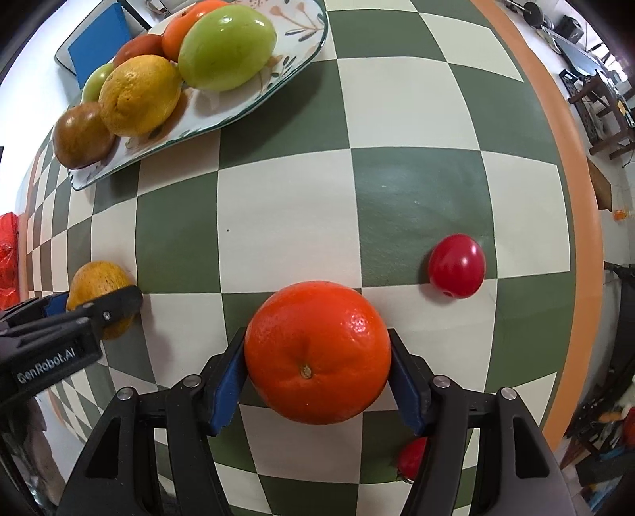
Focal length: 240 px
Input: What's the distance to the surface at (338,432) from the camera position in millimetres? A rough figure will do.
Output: 109 mm
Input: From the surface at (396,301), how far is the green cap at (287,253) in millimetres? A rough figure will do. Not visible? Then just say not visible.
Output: not visible
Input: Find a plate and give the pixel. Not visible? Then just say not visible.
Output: (199,119)
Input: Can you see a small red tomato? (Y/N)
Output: Y
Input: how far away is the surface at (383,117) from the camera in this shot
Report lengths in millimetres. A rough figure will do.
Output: 100 mm
